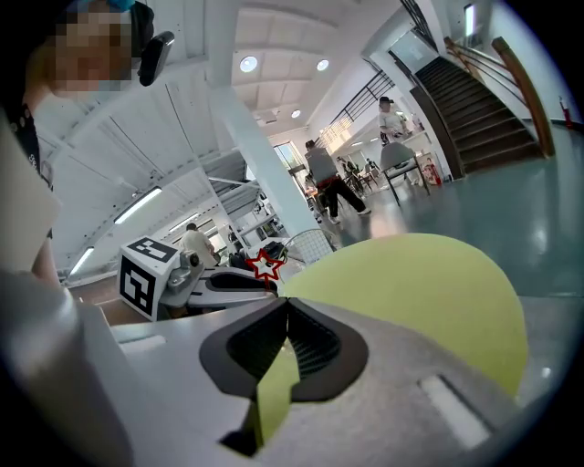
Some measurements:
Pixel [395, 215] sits 153.4 cm from the camera.
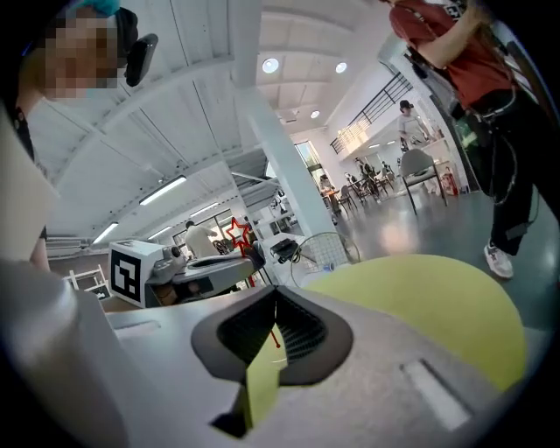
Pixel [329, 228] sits 116.2 cm from the camera.
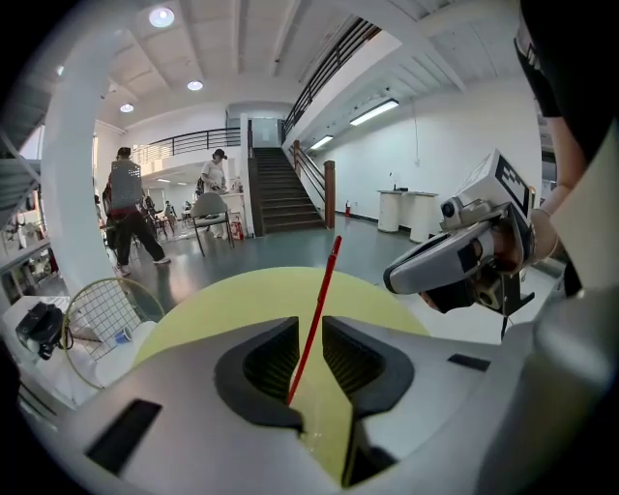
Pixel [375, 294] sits 36.2 cm from the camera.
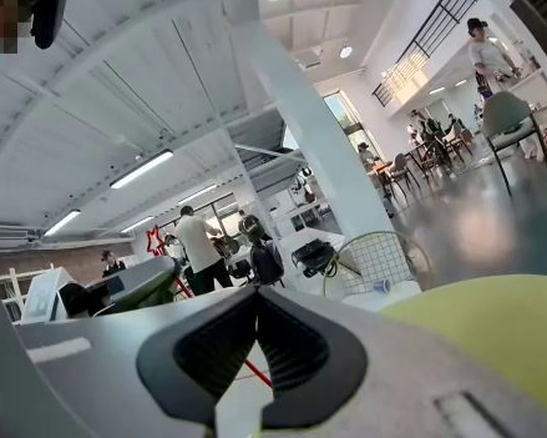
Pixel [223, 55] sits 156.6 cm from the camera.
